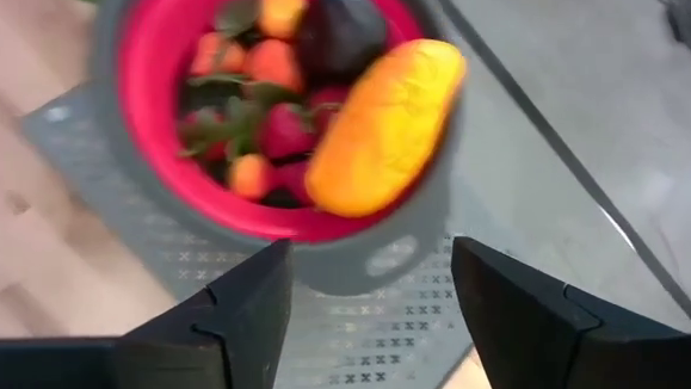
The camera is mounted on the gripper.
the grey metal stand at (359,339) depth from viewpoint (inches):
10.9
point (53,236) depth value (inches):
13.5
the dark round fruit at (341,30) range from camera (inches):
8.6
distant one of the round bowl at (162,135), point (641,105):
point (641,105)
